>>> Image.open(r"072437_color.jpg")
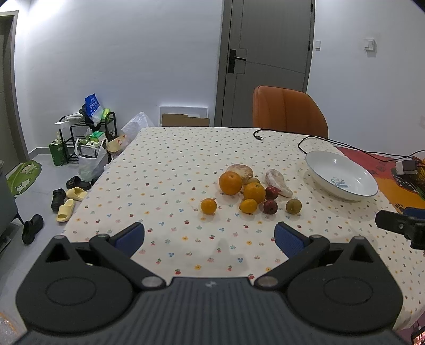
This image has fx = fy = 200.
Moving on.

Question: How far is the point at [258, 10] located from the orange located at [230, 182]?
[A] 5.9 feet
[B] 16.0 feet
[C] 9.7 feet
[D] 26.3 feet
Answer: [A]

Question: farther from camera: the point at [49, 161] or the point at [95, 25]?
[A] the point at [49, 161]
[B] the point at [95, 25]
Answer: [A]

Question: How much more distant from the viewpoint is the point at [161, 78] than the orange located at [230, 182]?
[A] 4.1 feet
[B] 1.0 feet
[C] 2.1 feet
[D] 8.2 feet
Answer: [A]

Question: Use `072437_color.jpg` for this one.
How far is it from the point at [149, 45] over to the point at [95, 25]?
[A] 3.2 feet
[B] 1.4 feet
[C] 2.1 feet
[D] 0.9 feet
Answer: [C]

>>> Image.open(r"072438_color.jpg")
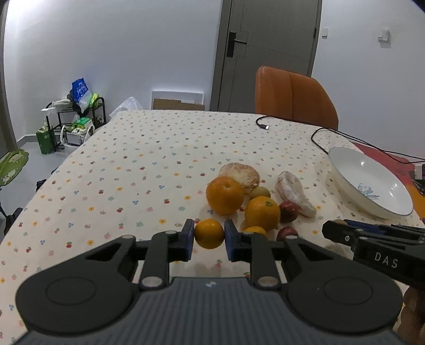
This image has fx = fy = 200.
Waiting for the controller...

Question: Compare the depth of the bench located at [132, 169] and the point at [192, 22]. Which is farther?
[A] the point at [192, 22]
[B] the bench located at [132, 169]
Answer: [A]

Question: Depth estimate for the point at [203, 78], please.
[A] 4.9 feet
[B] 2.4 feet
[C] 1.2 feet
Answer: [A]

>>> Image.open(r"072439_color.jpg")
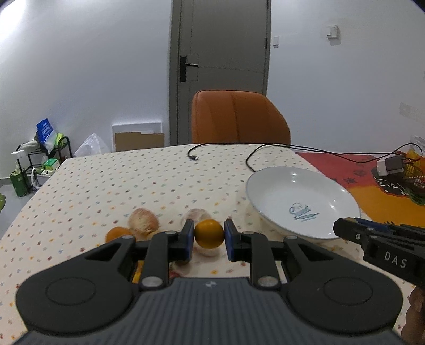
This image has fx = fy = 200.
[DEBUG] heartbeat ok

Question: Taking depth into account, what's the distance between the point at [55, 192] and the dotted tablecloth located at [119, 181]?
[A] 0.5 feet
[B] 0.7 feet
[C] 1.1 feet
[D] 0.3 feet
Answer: [A]

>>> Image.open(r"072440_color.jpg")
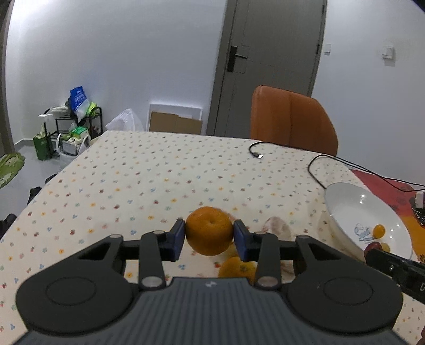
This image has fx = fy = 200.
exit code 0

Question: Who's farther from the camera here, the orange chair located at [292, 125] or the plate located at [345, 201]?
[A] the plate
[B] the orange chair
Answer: [B]

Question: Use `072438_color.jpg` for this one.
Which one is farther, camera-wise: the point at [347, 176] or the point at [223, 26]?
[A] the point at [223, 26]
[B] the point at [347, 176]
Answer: [A]

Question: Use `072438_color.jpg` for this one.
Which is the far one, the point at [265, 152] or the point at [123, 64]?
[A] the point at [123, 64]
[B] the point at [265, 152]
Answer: [A]

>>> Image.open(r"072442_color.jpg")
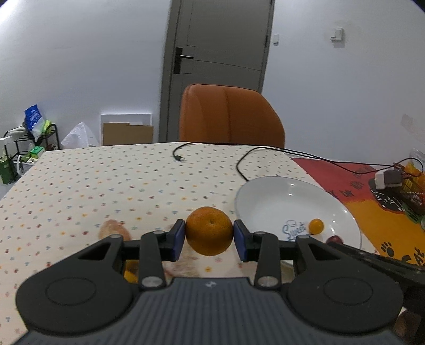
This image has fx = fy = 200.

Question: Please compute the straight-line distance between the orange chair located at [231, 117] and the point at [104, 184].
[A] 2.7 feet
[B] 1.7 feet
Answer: [B]

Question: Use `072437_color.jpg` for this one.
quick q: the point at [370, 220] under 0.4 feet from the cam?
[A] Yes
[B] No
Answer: [B]

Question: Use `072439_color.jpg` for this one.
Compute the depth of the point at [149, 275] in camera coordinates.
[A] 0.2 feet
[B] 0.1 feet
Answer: [A]

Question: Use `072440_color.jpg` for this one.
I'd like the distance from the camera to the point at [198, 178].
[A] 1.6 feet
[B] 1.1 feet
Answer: [B]

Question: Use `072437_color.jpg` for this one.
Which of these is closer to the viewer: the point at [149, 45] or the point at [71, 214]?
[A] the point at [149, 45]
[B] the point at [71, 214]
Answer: [B]

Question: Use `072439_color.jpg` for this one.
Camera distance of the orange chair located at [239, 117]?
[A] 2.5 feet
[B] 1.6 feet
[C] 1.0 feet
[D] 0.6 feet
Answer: [A]

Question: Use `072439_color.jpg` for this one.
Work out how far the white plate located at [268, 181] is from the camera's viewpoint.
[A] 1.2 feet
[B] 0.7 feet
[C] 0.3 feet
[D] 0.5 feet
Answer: [A]

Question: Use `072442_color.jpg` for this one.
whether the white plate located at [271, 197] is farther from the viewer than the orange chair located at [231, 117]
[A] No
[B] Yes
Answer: [A]

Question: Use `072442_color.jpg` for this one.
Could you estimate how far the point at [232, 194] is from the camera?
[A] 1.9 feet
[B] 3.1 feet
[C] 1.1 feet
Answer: [C]

